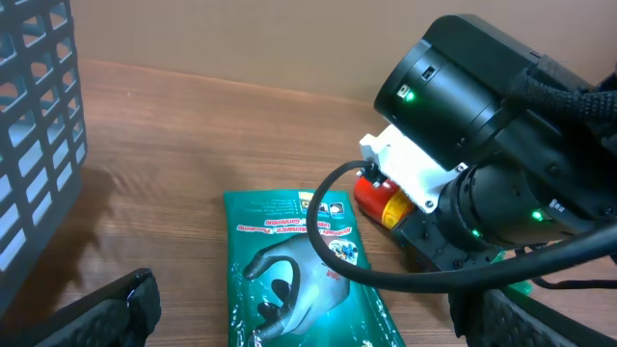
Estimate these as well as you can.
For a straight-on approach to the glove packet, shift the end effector 8 millimeters to the left and 124 millimeters down.
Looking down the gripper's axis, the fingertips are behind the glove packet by 100 millimeters.
